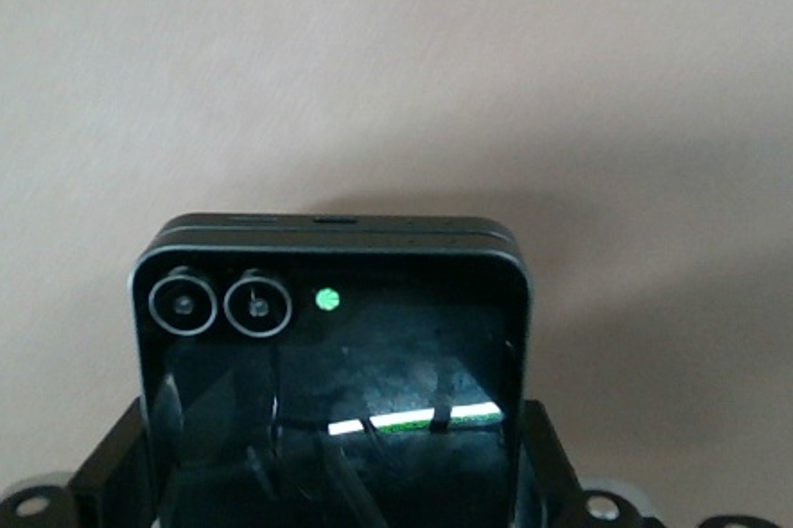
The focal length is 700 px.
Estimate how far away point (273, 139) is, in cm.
19.3
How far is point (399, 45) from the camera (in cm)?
19.0
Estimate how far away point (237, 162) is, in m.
0.194
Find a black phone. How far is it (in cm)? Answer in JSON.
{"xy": [334, 360], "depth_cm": 12.8}
